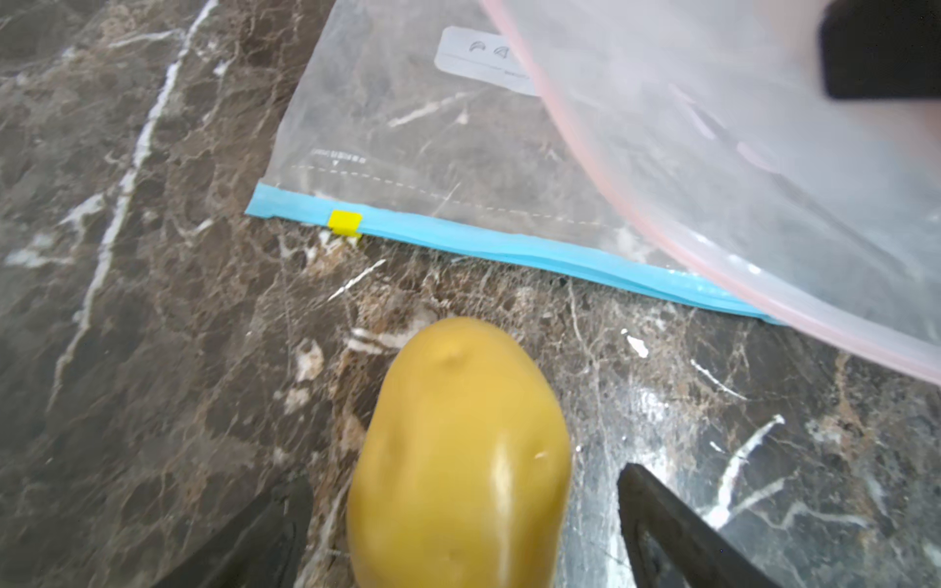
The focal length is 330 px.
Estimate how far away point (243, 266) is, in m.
0.15
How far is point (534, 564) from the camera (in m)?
0.09
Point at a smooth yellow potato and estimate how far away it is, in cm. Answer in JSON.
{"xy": [458, 491], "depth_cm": 8.6}
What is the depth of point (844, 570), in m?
0.13
